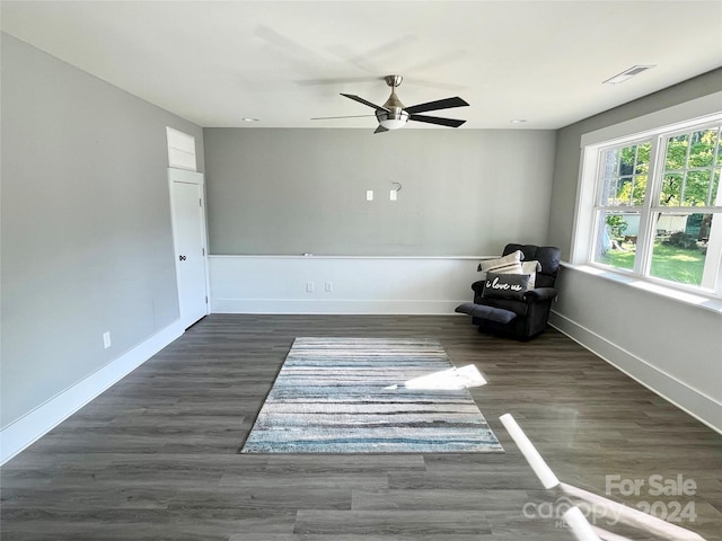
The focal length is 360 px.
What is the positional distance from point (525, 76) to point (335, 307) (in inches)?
137

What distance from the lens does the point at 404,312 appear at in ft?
16.6

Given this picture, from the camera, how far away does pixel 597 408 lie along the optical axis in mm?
2705

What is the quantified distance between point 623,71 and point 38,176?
4.12 metres

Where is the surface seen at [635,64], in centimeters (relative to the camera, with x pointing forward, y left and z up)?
(249, -192, 144)

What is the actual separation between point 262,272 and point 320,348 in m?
1.73

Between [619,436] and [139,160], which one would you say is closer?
[619,436]

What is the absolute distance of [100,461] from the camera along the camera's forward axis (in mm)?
2102

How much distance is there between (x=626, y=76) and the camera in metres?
2.71

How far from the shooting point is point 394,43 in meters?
2.19

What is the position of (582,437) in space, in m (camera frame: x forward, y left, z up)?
(2.35, -1.46, -1.10)

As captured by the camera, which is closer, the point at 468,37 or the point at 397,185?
the point at 468,37

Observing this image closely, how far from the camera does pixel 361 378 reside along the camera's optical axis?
10.3 ft

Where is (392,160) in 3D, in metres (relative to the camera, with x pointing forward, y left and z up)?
(4.84, -0.42, 1.49)

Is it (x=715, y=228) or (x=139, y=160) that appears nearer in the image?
(x=715, y=228)

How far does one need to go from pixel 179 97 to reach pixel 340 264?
2646 millimetres

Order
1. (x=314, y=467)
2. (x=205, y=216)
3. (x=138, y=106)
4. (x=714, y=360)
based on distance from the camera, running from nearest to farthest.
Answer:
(x=314, y=467), (x=714, y=360), (x=138, y=106), (x=205, y=216)

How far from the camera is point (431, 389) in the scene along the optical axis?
2.96 metres

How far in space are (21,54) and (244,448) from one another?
2.79 metres

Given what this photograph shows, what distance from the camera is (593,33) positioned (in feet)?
6.74

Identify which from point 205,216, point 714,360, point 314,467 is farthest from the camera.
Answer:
point 205,216

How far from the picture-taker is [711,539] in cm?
163

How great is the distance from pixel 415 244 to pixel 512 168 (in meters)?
1.64
